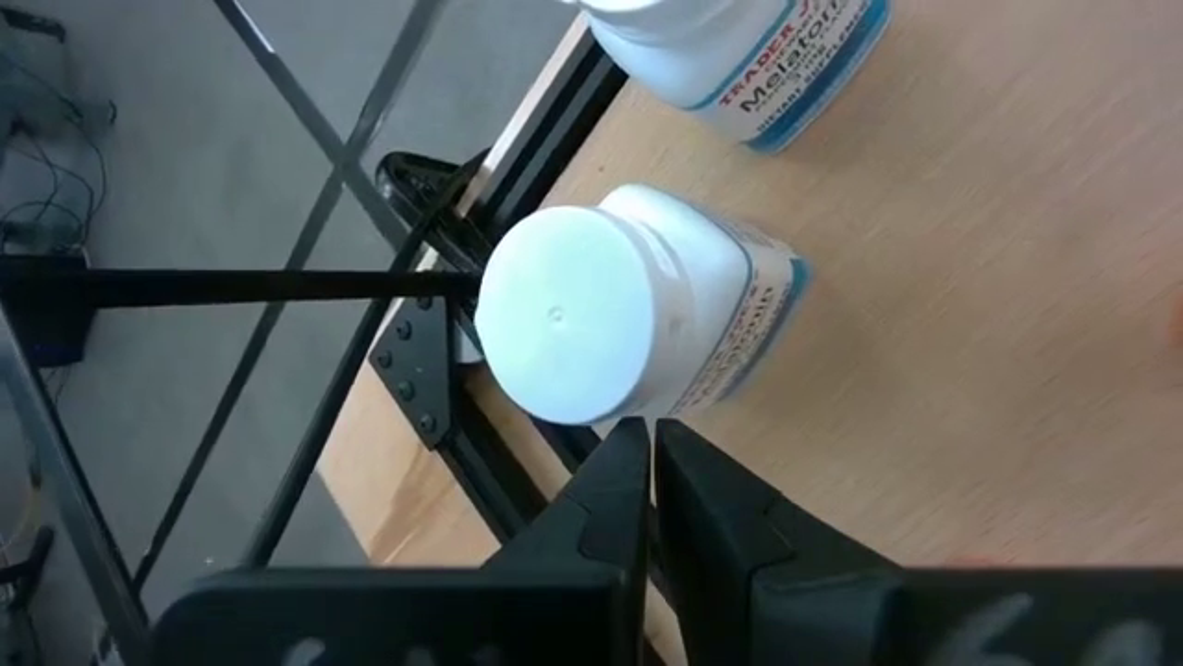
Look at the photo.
A grasp on the white cap at pixel [577, 306] requires a jaw opening of about 0.037 meters.
Taking depth into account, the white cap at pixel [577, 306] and the white bottle at pixel [642, 293] are 0.012 meters apart.
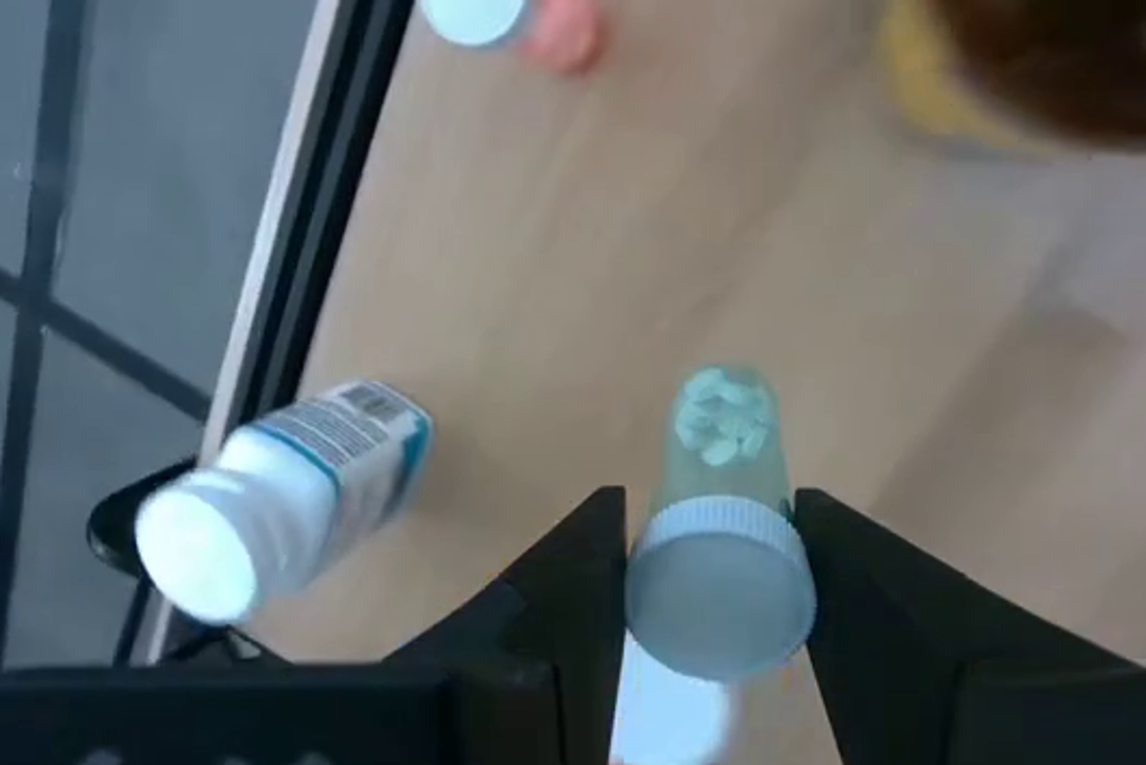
A grasp on the white bottle requires a jaw opening of about 0.048 meters.
